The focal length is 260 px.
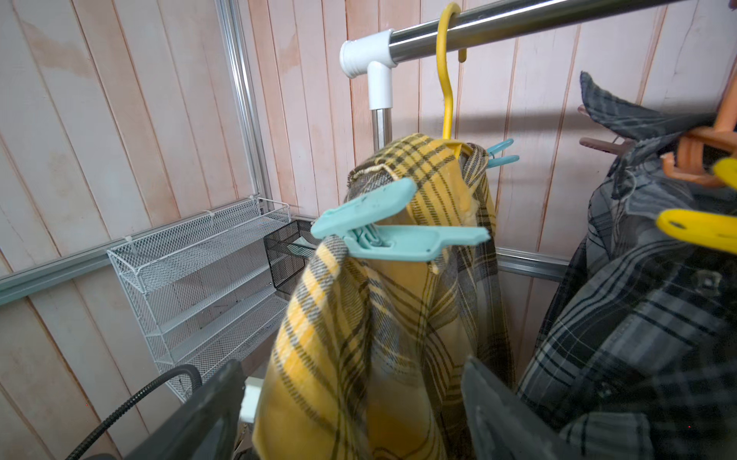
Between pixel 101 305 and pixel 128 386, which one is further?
pixel 128 386

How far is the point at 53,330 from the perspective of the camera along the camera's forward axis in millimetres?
425

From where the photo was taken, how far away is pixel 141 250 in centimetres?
48.9

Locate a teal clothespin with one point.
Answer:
(399, 231)

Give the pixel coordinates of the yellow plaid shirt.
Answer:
(382, 319)

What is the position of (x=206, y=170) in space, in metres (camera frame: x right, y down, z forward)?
(-0.348, -0.125, 0.608)

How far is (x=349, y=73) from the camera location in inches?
9.81

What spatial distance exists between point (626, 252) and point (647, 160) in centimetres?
6.4

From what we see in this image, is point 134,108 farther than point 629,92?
Yes

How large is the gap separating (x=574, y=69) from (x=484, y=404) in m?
0.458

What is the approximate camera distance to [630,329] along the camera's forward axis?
17.2 centimetres

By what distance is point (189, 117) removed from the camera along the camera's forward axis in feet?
1.849

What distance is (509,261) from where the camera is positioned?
1.441 ft

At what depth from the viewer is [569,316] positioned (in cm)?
20.6

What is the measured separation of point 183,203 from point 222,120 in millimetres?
208

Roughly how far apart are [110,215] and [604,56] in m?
0.810

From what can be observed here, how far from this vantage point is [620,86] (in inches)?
13.16

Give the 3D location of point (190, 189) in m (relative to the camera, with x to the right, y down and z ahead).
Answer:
(-0.369, -0.078, 0.585)

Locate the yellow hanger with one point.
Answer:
[446,79]

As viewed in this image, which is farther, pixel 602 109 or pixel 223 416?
pixel 602 109
